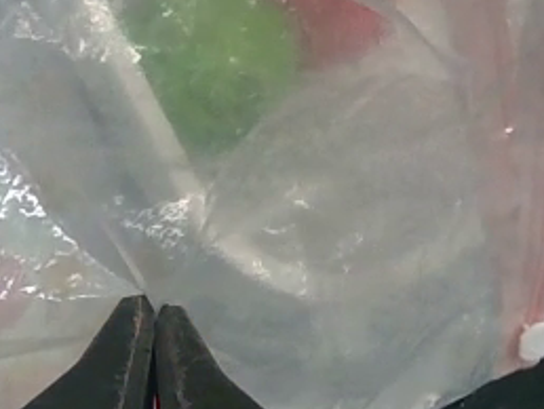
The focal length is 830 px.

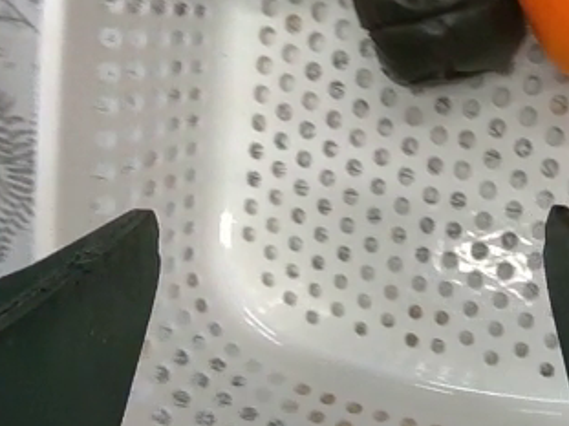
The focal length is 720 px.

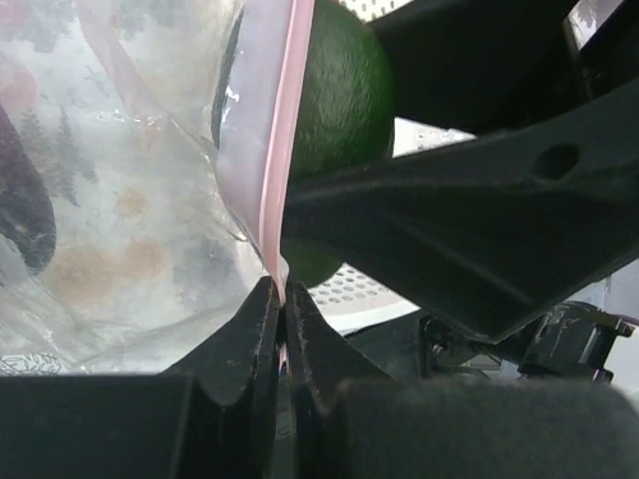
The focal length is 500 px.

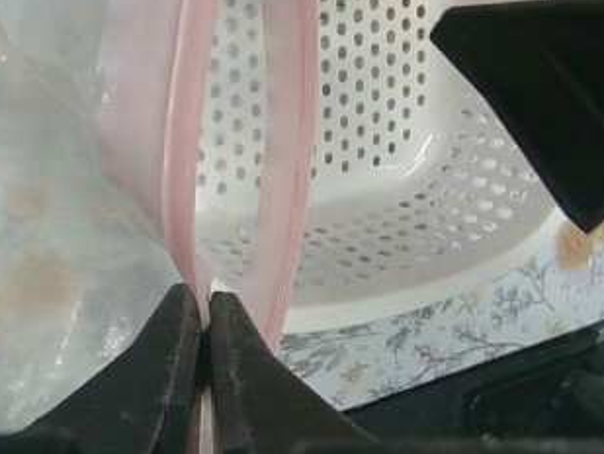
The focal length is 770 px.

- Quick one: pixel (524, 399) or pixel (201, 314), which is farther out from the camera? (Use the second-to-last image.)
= pixel (201, 314)
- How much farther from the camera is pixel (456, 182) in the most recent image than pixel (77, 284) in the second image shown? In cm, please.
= 31.6
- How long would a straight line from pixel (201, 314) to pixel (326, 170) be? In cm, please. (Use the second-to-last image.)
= 24.9
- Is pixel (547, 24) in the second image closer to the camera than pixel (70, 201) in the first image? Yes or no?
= yes
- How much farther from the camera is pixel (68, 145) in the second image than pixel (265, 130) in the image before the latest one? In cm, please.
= 11.4
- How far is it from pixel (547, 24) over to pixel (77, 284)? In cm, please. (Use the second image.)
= 14.8
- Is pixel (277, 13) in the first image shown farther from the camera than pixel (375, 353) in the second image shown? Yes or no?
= yes
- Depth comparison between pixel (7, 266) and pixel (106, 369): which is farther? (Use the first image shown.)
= pixel (7, 266)
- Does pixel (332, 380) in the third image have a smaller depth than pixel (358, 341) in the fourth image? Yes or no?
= yes
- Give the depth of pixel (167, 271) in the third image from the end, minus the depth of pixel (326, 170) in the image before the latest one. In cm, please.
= 16.0
